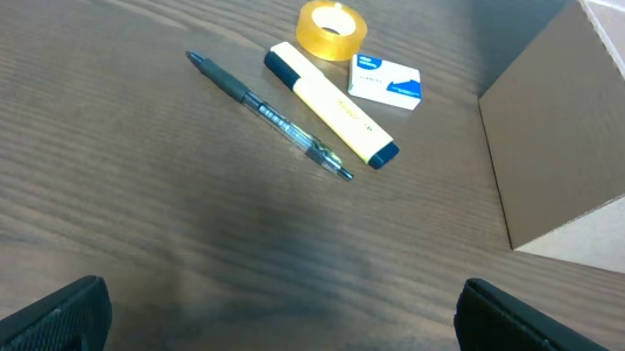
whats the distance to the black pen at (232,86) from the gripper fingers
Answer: Approx. 184 mm
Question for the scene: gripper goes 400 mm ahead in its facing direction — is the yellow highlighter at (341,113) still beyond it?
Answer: No
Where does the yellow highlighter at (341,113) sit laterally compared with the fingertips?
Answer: 41 mm to the right
